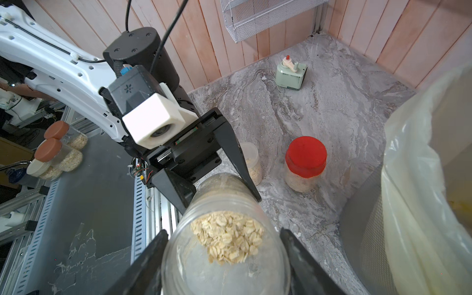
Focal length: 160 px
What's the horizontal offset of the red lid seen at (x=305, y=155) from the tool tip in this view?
0.141 m to the right.
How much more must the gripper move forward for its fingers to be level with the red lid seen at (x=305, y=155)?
About 0.199 m.
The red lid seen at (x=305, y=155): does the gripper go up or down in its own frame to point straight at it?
Down.
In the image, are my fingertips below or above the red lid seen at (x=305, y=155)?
Below.
